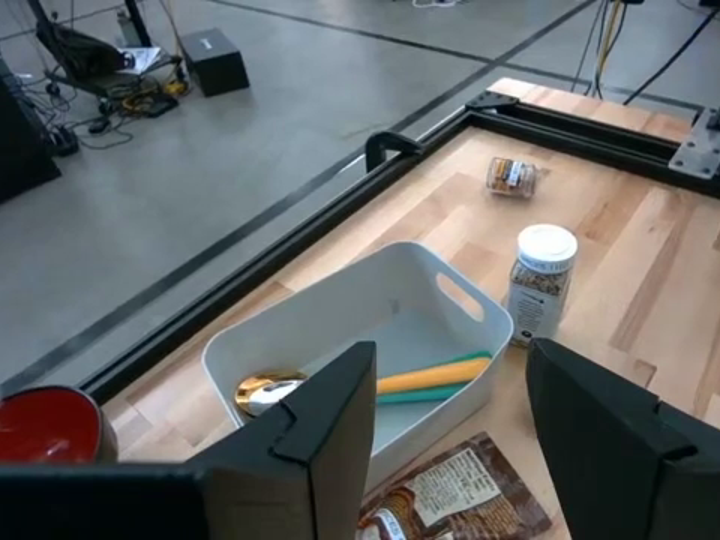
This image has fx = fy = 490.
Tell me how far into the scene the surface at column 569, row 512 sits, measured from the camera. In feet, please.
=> 0.3
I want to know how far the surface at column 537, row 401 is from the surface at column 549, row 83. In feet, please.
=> 10.1
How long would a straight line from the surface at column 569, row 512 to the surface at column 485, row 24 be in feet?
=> 13.2
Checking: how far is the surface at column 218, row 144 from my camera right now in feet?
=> 8.4
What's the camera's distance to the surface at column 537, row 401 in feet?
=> 0.3
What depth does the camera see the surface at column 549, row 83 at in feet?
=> 9.0
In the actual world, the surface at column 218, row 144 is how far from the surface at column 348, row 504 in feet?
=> 8.8
